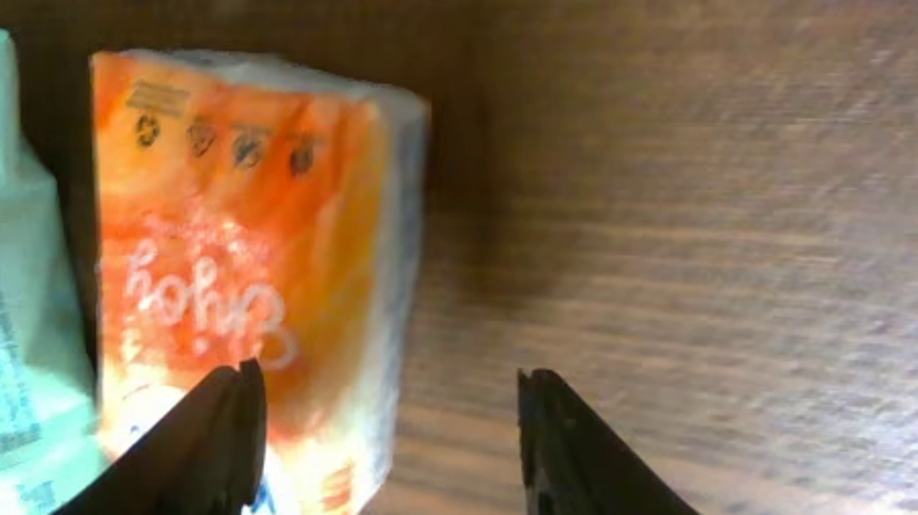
I need to point straight at the packet at column 260, row 154. How much left/right, how much up/down? Answer: 1.6 centimeters left, 3.4 centimeters up
So how far away from us is the packet at column 260, row 154 in this picture? Answer: approx. 9.3 centimeters
